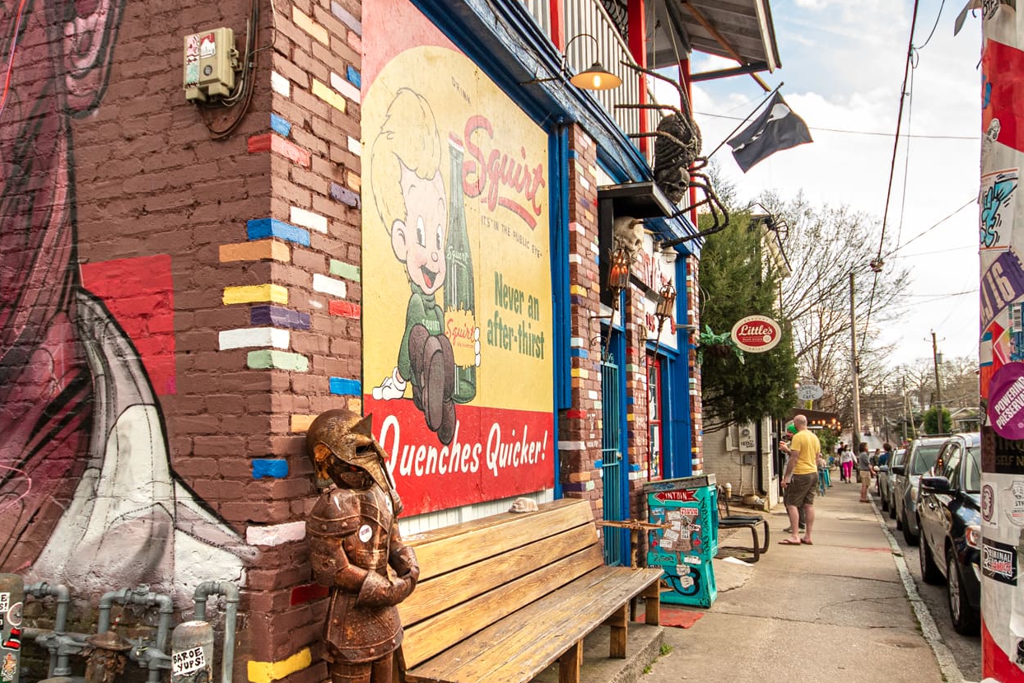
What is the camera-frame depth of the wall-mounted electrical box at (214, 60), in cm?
369.1
